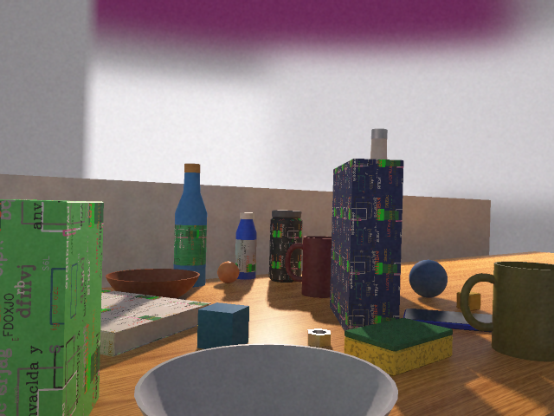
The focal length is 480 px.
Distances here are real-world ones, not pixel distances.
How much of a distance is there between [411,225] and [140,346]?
134.1 cm

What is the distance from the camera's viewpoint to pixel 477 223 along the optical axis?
196.5 centimetres

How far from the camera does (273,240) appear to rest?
0.982 m

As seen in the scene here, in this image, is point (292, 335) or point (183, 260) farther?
point (183, 260)

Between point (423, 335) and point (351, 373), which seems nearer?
point (351, 373)

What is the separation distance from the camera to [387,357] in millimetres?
448

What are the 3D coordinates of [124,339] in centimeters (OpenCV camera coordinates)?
(-15.9, 13.7, 51.0)

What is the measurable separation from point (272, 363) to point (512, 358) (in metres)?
0.284

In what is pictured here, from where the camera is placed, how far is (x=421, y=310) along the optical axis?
2.279 feet

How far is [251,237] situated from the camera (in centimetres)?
101.0

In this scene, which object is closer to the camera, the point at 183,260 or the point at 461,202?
the point at 183,260

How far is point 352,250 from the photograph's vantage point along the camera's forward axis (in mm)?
575

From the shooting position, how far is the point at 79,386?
327mm

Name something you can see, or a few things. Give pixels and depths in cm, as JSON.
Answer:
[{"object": "ball", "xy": [228, 272], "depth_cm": 93.5}, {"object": "block", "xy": [222, 325], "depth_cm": 51.6}, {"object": "mug", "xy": [525, 309], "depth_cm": 49.9}, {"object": "bottle", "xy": [246, 247], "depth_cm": 100.6}]

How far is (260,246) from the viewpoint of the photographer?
4.341ft

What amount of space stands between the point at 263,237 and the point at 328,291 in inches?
20.60

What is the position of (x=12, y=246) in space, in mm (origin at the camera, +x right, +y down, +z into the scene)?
(-152, 22, 285)

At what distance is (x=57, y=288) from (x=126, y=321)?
265mm
